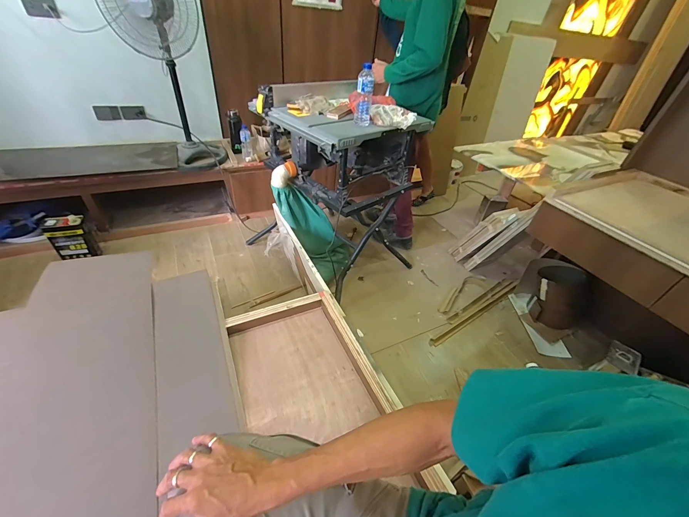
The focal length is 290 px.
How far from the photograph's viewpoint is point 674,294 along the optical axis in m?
0.861

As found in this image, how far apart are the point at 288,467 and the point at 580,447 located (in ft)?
1.070

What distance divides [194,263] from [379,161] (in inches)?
50.04

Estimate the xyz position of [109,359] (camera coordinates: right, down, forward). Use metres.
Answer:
(-0.639, 0.273, 0.792)

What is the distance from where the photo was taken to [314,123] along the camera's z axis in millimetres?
1156

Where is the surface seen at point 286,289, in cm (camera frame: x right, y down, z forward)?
(-33.4, 18.0, 167.3)

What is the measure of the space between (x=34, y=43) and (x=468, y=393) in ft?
7.923

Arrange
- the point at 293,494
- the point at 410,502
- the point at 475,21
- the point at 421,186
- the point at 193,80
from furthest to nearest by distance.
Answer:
the point at 421,186 > the point at 475,21 > the point at 193,80 > the point at 410,502 > the point at 293,494

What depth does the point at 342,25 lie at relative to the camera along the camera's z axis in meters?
1.980

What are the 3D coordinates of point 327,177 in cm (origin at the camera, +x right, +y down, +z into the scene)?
(-12.3, -60.0, 215.9)

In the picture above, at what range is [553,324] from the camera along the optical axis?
1584mm

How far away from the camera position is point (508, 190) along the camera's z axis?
2180 mm

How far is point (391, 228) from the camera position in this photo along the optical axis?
215.3 centimetres

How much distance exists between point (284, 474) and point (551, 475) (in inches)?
11.81

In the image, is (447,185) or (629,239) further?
(447,185)

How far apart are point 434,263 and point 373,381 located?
1.214 m

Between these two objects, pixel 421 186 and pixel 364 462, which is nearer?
pixel 364 462

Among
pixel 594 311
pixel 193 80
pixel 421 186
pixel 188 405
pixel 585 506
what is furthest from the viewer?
pixel 421 186

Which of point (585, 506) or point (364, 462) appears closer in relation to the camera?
point (585, 506)

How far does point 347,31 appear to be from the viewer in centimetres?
201.6

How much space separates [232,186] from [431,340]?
1573 millimetres

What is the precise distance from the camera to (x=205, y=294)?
3.496ft

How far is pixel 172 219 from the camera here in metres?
2.047
